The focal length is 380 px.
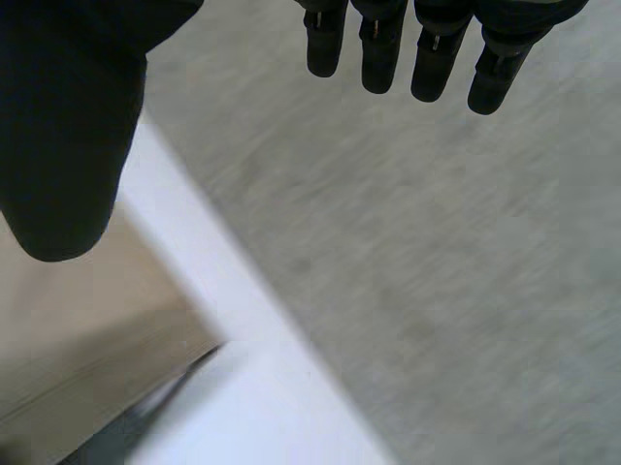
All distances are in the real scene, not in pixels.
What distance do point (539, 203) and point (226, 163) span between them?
480 mm

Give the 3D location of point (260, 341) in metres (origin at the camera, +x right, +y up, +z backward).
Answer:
(-0.062, -0.149, -0.509)

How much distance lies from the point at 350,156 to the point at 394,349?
11.91 inches

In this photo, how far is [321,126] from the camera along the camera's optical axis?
0.603m

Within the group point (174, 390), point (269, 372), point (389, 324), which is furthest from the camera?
point (389, 324)

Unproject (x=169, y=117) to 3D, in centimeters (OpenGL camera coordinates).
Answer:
(-24.6, 20.0, -68.2)

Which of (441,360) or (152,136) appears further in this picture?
(152,136)

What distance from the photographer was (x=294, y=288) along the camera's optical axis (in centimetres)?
62.3

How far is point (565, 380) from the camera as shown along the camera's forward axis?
515 millimetres

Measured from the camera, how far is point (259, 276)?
63.9 cm

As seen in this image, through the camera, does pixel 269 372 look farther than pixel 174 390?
Yes

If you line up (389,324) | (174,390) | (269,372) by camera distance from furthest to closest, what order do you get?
(389,324), (269,372), (174,390)

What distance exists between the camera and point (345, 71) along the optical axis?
23.20 inches

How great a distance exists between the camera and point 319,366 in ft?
1.992

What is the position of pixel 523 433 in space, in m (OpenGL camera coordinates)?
(0.304, -0.287, -0.532)

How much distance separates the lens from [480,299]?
0.543 m

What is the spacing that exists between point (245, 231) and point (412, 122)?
31.5 cm

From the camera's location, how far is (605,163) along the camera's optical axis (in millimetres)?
496

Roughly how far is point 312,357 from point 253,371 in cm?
17.8

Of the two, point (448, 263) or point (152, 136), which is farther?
point (152, 136)

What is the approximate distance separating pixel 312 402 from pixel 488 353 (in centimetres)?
25.9

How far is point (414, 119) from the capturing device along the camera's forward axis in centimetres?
56.3

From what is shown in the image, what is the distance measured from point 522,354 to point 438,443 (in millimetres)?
183
